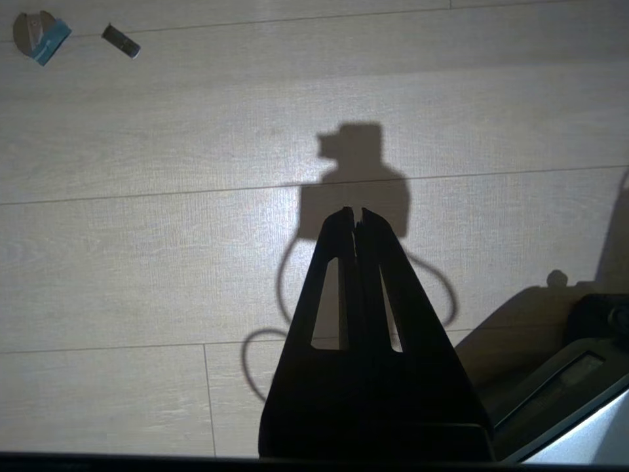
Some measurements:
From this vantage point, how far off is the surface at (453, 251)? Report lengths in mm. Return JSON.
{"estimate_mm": 537}
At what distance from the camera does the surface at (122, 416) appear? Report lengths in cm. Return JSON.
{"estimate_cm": 58.1}
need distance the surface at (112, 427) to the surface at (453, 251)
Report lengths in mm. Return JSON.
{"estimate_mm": 516}
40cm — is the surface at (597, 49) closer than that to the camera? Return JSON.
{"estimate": false}
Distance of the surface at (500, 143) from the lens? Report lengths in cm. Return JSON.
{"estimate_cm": 52.0}
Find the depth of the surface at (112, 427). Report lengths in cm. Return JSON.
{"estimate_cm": 58.3}
